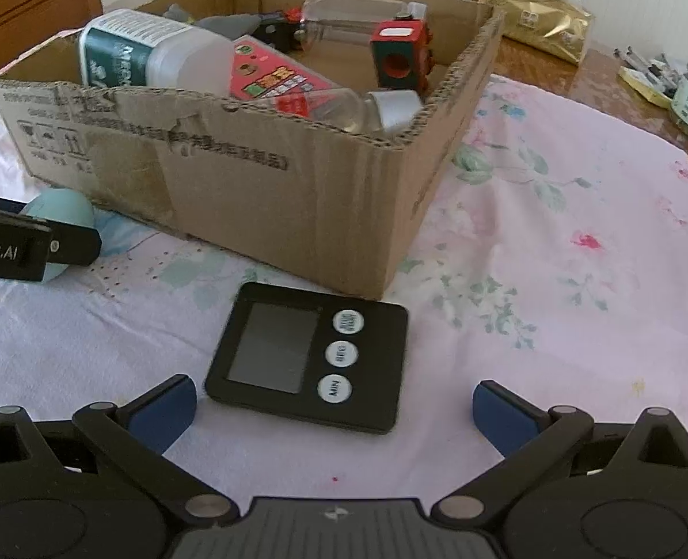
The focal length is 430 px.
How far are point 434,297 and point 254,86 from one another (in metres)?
0.15

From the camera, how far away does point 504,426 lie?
11.2 centimetres

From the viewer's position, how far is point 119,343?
6.28 inches

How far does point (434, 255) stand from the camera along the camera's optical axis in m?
0.19

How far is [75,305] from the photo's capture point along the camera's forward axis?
169mm

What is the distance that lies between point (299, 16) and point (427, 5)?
0.332 feet

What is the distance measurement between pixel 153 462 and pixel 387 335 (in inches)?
4.17

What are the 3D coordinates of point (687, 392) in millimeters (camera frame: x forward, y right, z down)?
(149, 162, 53)

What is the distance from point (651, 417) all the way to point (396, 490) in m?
0.09

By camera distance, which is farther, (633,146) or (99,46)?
(633,146)

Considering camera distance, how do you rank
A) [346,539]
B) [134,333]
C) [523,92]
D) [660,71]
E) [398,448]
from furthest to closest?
[660,71], [523,92], [134,333], [398,448], [346,539]

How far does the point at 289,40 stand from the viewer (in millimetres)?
298

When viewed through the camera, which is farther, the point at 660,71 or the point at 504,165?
the point at 660,71

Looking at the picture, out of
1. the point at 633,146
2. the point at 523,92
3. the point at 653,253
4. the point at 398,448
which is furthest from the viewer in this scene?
the point at 523,92

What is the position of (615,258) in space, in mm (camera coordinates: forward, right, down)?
(199, 147, -11)

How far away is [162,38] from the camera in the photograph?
0.16m

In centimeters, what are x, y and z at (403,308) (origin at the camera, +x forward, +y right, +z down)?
(16.7, 2.3, 1.1)

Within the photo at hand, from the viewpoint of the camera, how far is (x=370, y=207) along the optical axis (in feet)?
0.43

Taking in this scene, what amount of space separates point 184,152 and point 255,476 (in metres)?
0.12

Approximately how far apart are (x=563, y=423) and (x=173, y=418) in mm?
104

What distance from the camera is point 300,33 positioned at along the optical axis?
0.29 m

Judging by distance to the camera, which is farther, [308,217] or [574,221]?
[574,221]

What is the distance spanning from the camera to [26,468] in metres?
0.05
